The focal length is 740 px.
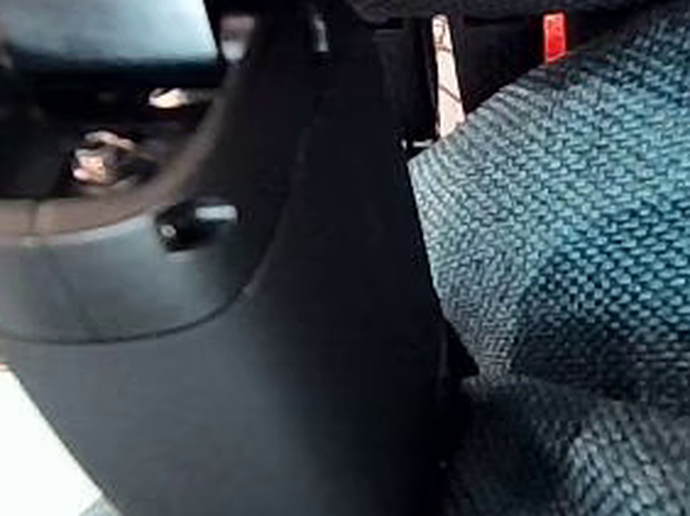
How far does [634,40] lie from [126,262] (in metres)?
0.056

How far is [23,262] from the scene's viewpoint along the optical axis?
0.055 m

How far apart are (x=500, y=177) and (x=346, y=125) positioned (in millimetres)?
30

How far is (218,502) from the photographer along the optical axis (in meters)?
0.069

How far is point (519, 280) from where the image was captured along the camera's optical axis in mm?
84

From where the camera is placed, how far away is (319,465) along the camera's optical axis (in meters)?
0.067

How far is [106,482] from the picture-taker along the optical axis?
0.070 m

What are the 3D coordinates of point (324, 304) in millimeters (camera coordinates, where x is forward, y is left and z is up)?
(61, 1, -4)

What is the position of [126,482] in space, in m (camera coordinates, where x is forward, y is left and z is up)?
(0.069, 0.018, -0.019)

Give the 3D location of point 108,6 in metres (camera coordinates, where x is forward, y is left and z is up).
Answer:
(0.057, 0.016, 0.018)

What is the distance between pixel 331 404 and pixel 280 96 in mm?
26

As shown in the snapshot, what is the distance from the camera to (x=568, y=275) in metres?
0.079

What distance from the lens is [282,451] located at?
6.5 centimetres

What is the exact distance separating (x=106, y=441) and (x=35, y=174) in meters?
0.022

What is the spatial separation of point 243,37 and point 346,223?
0.054ft

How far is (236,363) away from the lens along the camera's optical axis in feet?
0.195

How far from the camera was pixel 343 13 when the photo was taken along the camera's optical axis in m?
0.064
